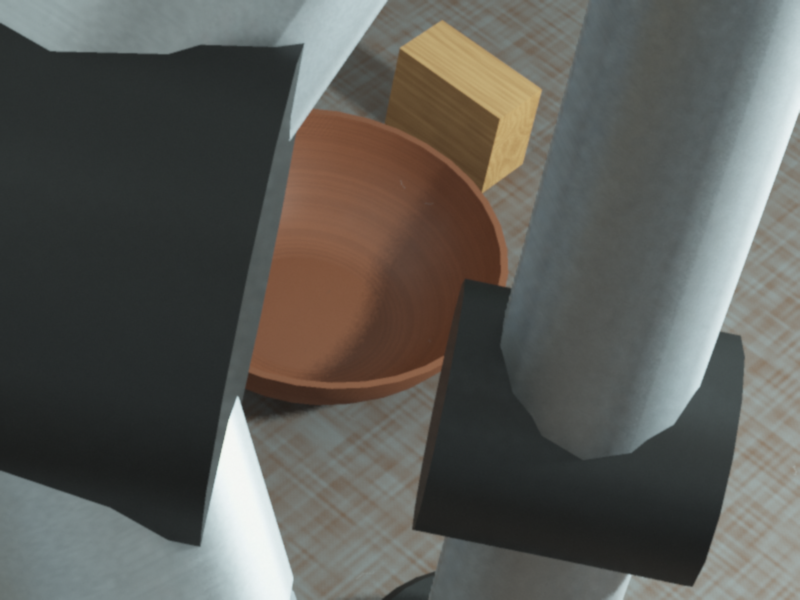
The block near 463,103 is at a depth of 111.3 cm.
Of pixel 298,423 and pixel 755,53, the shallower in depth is pixel 755,53.
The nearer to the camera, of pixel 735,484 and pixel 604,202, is pixel 604,202.
